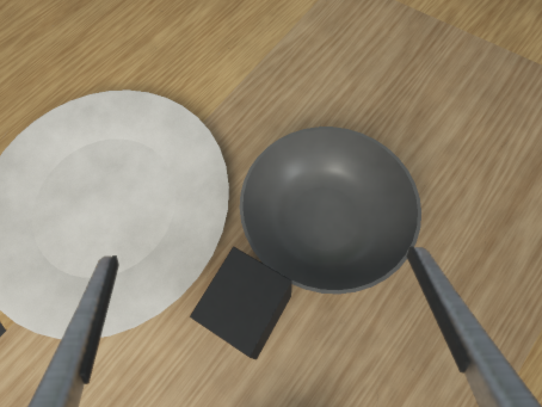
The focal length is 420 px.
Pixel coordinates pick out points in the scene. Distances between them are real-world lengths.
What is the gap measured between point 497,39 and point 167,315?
45.6 centimetres

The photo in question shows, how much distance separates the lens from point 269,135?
0.448 metres

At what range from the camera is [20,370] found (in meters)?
0.371

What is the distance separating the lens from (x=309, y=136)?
0.404 metres

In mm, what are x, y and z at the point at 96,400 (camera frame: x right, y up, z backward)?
(-150, -167, -362)

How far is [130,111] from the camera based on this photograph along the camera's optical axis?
45.0 cm

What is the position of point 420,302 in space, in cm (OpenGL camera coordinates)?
(12.7, -8.4, -38.4)

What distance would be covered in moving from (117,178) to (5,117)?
6.93 inches

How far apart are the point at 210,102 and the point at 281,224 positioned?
6.55 inches

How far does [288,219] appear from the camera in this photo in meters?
0.409

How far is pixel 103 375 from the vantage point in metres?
0.368

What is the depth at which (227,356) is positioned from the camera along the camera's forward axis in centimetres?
37.2

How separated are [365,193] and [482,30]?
0.249 m

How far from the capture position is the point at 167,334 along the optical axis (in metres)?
0.379

